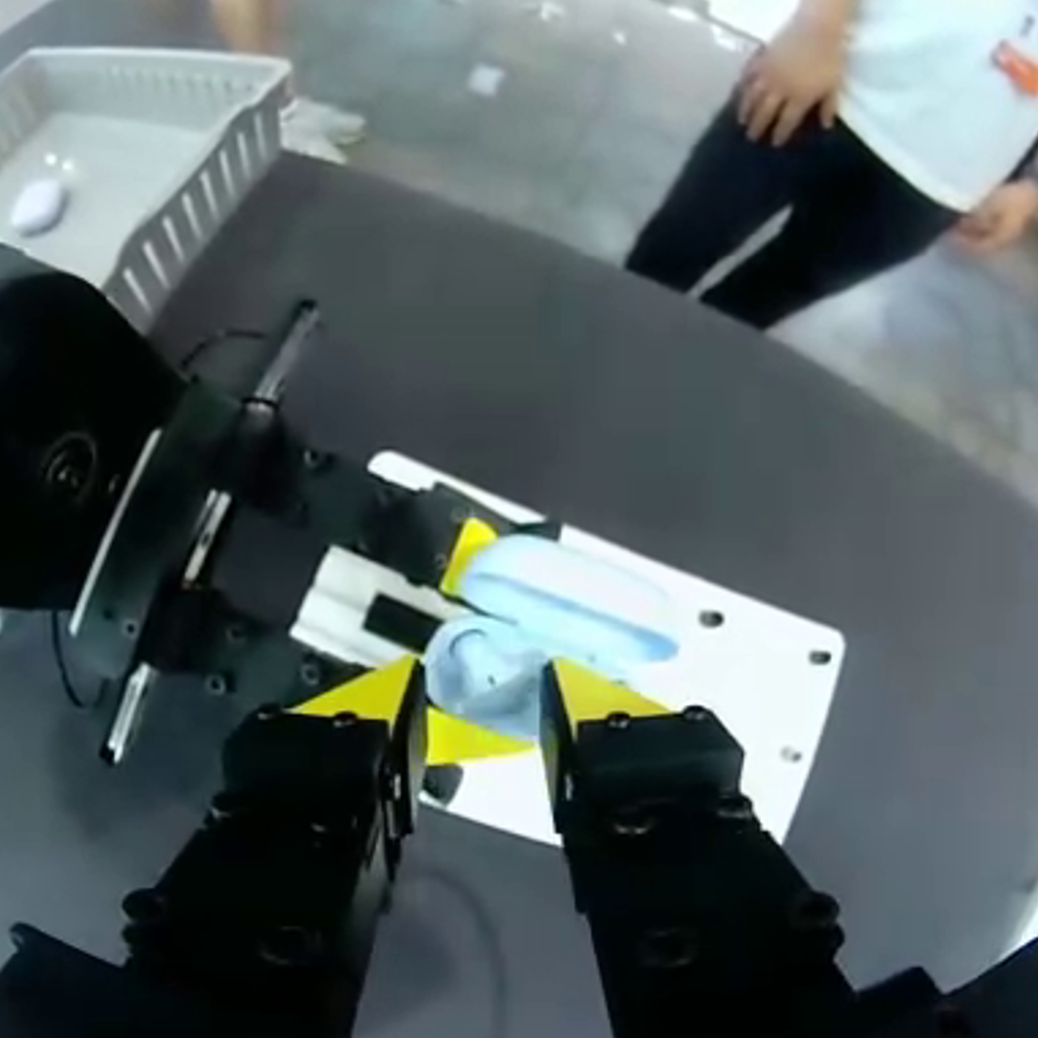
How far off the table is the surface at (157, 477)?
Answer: 6.7 inches
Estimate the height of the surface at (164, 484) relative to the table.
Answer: 6.7 inches
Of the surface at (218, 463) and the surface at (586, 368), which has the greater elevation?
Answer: the surface at (218, 463)
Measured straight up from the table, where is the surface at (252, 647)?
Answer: 6.1 inches
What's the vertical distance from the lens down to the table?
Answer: 11.5 inches
